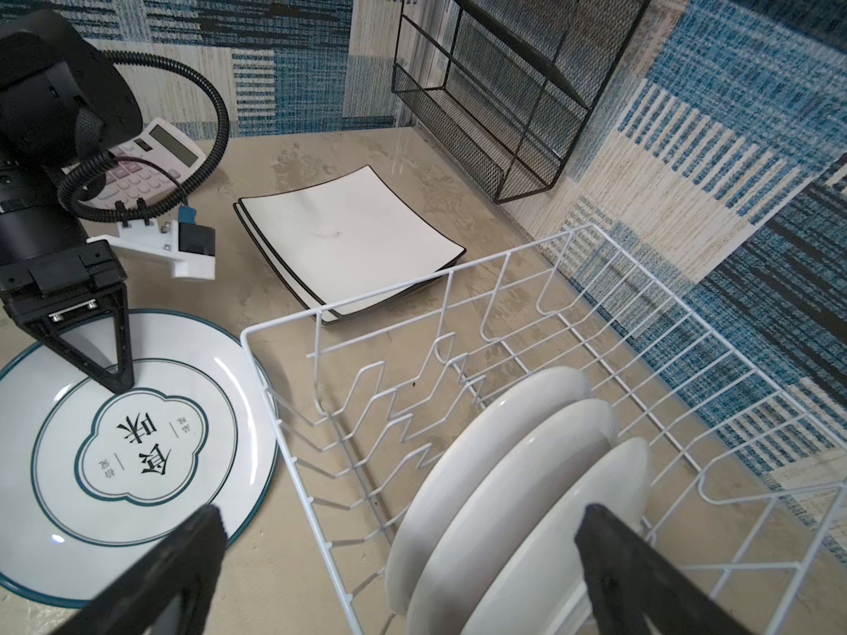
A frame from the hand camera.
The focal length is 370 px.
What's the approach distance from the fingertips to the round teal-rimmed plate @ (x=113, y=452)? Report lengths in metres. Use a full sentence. The fingertips would draw even with the round teal-rimmed plate @ (x=113, y=452) after a forward move of 0.163 m.
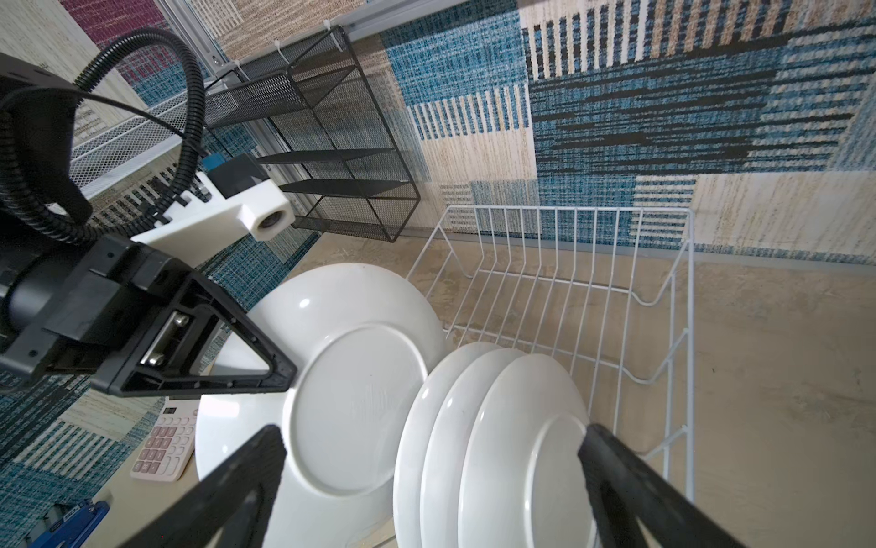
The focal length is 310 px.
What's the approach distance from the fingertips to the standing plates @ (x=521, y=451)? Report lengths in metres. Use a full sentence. The fingertips would draw even with the standing plates @ (x=521, y=451) after a forward move of 0.084 m.
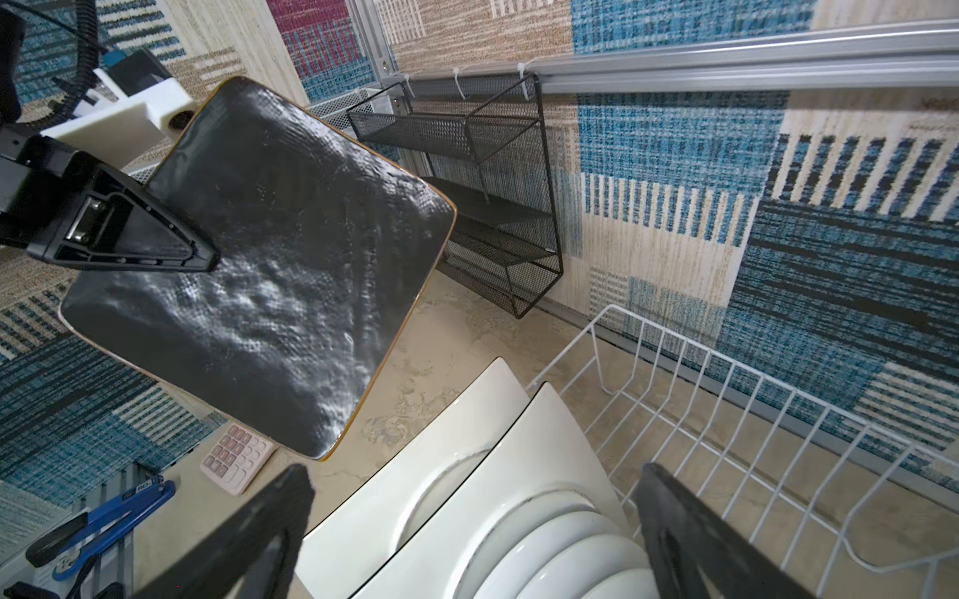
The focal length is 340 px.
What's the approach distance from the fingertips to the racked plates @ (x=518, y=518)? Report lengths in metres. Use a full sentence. The fingertips would draw even with the racked plates @ (x=518, y=518) after a forward move of 0.085 m.
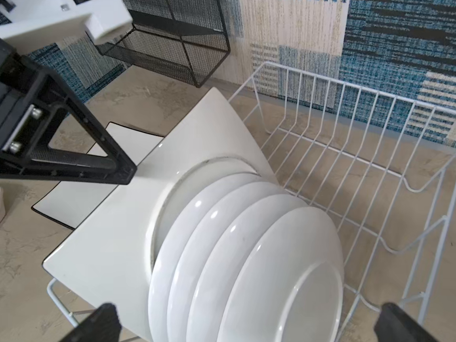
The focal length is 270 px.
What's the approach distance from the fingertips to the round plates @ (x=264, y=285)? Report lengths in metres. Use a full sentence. The fingertips would draw even with the round plates @ (x=264, y=285) after a forward move of 0.086 m.
